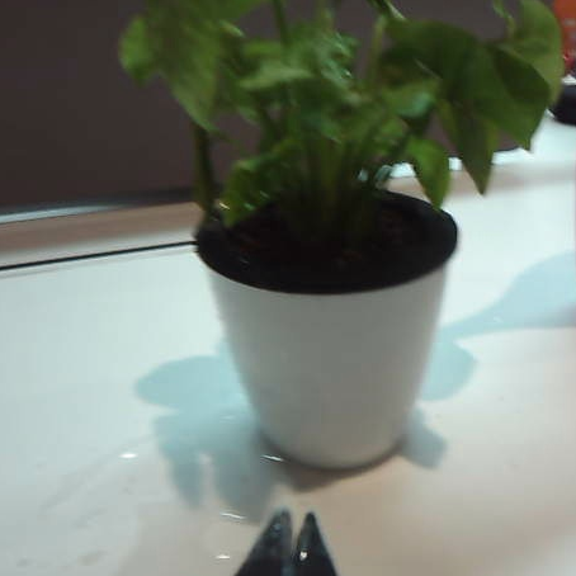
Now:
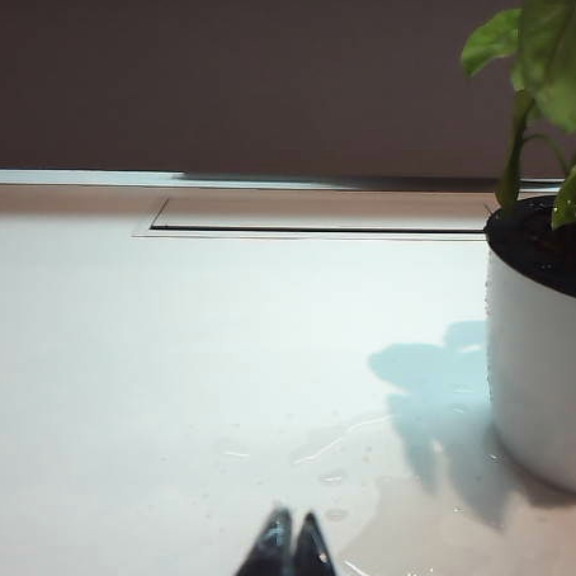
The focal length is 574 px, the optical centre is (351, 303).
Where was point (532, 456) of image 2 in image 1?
[289, 444]
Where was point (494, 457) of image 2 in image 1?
[261, 454]
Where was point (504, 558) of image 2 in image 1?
hidden
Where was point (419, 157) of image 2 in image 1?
[191, 167]
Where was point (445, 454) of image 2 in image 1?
[213, 464]
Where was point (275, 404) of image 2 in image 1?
[25, 456]
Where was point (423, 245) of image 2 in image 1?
hidden
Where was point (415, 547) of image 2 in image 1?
[175, 568]
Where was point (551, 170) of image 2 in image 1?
hidden
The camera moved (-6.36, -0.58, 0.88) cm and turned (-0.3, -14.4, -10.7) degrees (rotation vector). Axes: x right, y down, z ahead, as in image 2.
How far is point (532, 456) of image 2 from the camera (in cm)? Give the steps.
In image 1: (289, 444)
Lens distortion: small
Corrected for the turn = (289, 444) rotated by (0.3, 14.4, 10.7) degrees = (408, 440)
Parallax in x = 408 - 532 = -124 px
Pixels from centre = 408 - 351 = 57 px
Depth = (focal length * move right - pixels from centre * move ahead) / parallax = (574 * (-6.36) - 57 * 0.88) / (-124) = (-3650.64 - 50.16) / (-124) = -3700.8 / (-124) = 29.8 cm
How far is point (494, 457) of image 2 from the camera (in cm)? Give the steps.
In image 1: (261, 454)
Lens distortion: small
Corrected for the turn = (261, 454) rotated by (0.3, 14.4, 10.7) degrees = (380, 443)
Parallax in x = 380 - 494 = -114 px
Pixels from centre = 380 - 351 = 29 px
Depth = (focal length * move right - pixels from centre * move ahead) / parallax = (574 * (-6.36) - 29 * 0.88) / (-114) = (-3650.64 - 25.52) / (-114) = -3676.16 / (-114) = 32.2 cm
